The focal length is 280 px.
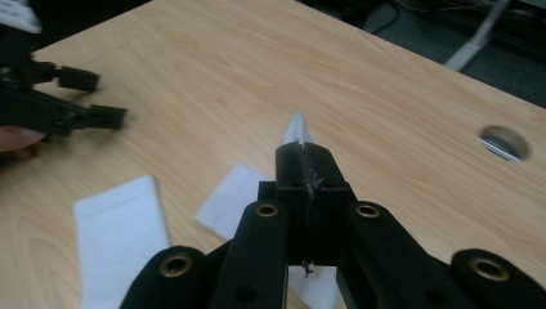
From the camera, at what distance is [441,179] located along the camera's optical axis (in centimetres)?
27.9

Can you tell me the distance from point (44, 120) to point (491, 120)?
18.29 inches

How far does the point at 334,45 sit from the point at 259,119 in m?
0.179

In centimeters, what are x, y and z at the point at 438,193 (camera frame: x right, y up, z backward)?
(16.1, -3.9, -27.0)

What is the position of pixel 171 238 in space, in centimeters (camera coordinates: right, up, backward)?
(-8.8, -7.4, -24.3)

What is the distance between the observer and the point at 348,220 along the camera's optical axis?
2.79 inches

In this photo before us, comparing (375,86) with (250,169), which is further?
(375,86)

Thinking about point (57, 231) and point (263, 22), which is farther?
point (263, 22)

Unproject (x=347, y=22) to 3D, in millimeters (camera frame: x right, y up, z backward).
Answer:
(420, 743, -1573)

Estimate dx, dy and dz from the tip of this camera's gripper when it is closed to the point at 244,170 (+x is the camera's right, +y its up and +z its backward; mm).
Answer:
(-38, -10, -171)

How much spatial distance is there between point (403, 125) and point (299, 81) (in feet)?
0.449

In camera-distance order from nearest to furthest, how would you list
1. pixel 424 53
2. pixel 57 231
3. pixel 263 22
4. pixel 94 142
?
pixel 57 231 < pixel 94 142 < pixel 263 22 < pixel 424 53

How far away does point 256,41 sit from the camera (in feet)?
1.351

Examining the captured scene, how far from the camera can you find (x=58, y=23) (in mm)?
467

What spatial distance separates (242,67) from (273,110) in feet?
0.294

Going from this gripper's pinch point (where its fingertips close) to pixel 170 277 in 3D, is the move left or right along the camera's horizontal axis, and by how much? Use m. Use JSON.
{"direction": "left", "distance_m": 0.029}

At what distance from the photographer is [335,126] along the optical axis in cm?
31.7

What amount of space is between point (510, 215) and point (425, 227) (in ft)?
0.276

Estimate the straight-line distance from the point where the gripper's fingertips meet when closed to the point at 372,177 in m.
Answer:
0.192

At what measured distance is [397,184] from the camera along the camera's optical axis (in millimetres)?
275

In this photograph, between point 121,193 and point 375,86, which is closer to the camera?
point 121,193

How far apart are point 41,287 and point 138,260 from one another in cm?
7.4

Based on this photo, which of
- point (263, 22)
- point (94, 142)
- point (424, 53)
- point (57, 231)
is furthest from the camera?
point (424, 53)

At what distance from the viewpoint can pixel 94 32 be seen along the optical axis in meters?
0.426

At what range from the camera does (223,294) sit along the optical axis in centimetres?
4.8

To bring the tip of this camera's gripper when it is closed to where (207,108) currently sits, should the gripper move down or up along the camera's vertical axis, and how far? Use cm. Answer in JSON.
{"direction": "up", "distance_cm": 6.1}

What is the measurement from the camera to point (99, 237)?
0.239 m
